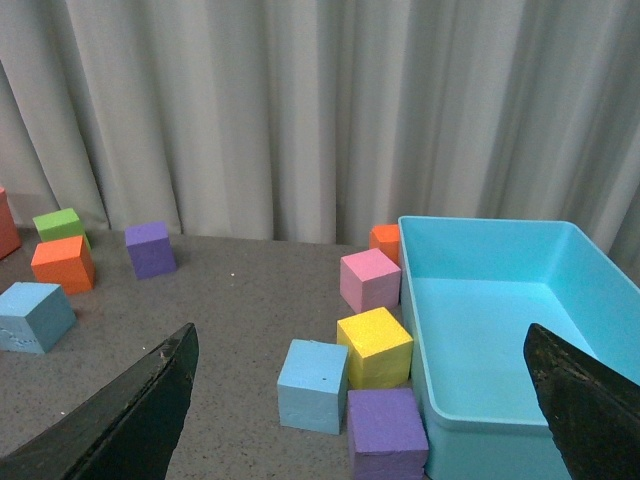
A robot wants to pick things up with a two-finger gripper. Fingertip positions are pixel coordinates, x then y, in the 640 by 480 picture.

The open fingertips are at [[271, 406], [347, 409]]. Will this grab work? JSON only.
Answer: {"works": true}

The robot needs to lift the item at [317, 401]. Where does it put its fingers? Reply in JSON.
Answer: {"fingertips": [[275, 378], [355, 394]]}

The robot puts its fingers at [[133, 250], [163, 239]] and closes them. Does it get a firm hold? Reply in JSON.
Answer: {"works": false, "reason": "too_narrow"}

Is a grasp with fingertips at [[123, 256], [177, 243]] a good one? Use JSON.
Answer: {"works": true}

